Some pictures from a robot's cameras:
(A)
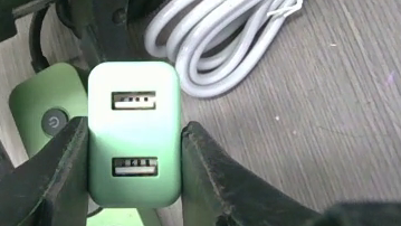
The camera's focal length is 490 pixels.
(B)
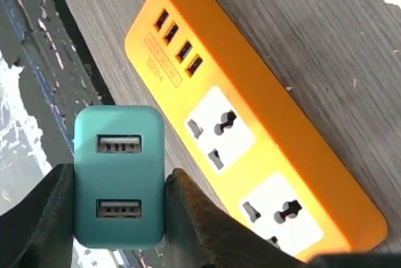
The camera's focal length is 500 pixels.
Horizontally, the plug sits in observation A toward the left.
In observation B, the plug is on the left.
